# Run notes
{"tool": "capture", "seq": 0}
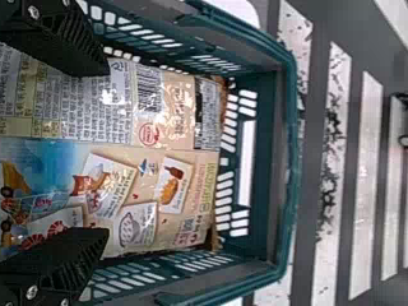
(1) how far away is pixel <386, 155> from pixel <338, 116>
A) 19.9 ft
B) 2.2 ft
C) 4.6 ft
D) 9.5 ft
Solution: C)
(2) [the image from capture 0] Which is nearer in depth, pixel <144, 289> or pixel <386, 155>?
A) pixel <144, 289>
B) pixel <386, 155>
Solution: A)
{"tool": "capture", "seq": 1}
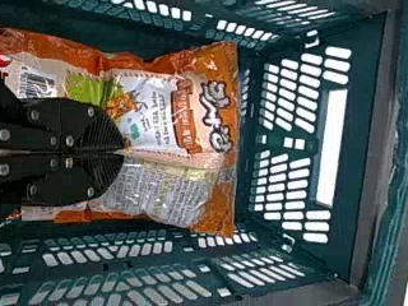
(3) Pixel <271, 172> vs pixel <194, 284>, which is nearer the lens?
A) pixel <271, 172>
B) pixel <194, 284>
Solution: B)
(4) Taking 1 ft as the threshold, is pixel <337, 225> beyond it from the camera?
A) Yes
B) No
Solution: B)
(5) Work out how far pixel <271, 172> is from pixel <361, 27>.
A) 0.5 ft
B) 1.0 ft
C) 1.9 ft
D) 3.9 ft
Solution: A)
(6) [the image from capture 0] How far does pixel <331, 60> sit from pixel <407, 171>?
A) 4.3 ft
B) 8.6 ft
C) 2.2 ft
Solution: B)
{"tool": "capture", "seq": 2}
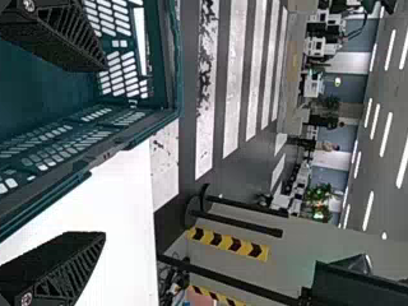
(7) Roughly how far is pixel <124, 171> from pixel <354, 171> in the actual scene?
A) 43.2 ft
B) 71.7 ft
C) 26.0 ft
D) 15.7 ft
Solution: A)
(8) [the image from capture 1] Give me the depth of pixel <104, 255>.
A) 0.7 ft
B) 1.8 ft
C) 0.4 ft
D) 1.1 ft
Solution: A)
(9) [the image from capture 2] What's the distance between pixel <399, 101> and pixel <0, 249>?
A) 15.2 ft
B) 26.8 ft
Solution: B)
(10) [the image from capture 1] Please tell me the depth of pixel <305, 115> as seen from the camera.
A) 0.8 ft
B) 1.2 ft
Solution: A)
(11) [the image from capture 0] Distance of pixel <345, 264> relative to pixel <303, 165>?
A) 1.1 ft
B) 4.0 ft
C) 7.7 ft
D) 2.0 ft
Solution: B)
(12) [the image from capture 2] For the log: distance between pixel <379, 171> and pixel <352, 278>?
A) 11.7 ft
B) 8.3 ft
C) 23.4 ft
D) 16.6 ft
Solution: C)
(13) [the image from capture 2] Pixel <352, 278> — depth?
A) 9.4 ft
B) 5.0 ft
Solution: B)
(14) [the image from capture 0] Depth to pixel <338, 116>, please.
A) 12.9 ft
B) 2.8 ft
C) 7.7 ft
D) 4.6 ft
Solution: C)
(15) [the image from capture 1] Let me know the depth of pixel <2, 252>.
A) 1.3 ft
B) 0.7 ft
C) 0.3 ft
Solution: B)
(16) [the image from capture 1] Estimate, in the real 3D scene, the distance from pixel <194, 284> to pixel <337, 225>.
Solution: 0.4 ft
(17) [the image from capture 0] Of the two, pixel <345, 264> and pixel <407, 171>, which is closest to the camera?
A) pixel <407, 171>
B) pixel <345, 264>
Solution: B)
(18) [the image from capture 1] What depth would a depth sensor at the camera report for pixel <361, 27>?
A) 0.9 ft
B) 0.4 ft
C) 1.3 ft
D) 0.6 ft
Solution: D)
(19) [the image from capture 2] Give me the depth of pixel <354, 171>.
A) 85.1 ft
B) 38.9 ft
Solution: B)
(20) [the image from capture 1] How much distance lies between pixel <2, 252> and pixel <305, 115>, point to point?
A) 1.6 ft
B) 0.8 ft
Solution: B)
